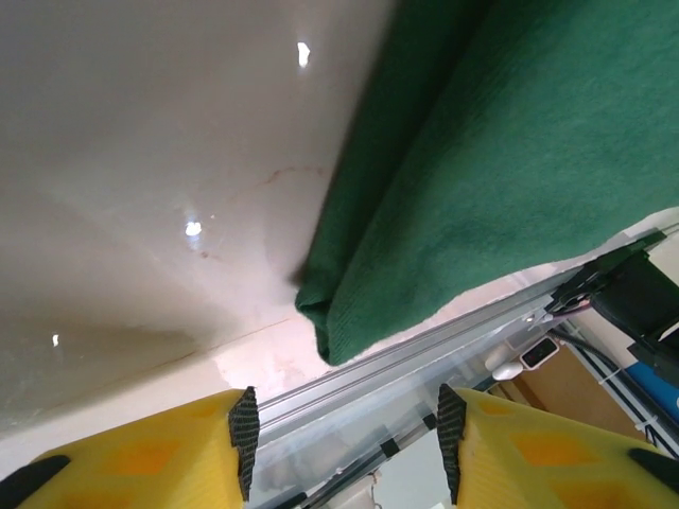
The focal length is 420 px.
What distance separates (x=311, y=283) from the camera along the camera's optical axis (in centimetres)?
8.9

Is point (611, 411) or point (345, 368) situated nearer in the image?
point (345, 368)

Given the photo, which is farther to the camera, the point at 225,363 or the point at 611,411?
the point at 611,411

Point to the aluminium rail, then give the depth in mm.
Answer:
(423, 355), 256 mm

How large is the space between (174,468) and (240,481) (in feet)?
0.08

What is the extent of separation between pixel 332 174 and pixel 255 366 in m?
0.07

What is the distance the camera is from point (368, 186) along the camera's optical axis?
78 mm

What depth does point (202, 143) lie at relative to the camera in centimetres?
5.1

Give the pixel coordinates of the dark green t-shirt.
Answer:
(510,137)

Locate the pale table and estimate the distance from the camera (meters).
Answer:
(159, 159), 0.050 meters

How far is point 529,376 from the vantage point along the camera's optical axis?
1.06m

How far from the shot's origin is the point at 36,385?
0.07m

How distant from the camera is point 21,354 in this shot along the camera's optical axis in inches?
2.32

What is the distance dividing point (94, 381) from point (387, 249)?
6.2 cm

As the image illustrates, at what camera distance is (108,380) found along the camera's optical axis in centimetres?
7.7

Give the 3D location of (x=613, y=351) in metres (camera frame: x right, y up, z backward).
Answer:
(0.462, -0.165, -0.697)

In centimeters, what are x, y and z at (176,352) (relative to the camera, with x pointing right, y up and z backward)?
(-3.3, -2.0, -8.3)

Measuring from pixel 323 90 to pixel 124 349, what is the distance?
0.06 meters

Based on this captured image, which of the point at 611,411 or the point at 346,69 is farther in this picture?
the point at 611,411

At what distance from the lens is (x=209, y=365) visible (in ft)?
0.32
